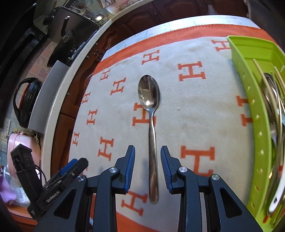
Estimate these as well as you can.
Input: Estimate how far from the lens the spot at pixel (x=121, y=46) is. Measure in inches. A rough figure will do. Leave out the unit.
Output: 14
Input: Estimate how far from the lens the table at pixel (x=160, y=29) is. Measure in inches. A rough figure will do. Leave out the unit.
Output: 11
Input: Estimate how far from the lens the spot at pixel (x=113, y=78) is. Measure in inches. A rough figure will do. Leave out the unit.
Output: 11
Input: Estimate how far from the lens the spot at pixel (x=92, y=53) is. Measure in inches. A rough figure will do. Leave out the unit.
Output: 19
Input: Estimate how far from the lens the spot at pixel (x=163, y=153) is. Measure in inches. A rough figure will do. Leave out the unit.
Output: 4
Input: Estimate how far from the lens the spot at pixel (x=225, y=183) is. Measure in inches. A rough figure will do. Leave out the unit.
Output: 2
